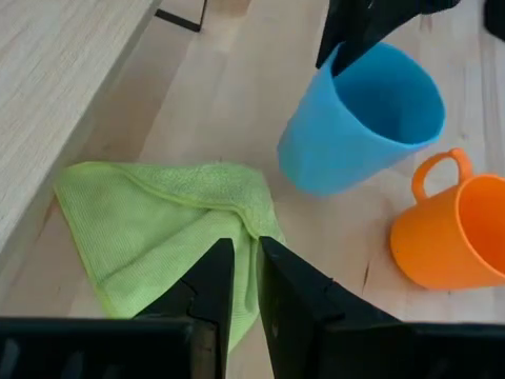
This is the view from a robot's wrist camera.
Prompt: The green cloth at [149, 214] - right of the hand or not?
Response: no

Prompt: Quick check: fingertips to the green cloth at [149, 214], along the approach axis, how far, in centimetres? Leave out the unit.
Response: 16.8

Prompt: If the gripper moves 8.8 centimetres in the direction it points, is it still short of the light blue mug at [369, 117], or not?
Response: yes

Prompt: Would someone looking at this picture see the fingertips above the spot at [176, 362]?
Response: yes

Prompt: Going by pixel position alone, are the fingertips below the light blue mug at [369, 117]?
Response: yes

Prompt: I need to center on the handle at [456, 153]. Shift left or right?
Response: right

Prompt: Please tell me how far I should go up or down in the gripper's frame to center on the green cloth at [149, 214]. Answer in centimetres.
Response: 6.0 down

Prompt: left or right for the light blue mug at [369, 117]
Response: right

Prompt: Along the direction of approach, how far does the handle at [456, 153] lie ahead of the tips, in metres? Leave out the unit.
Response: 0.190

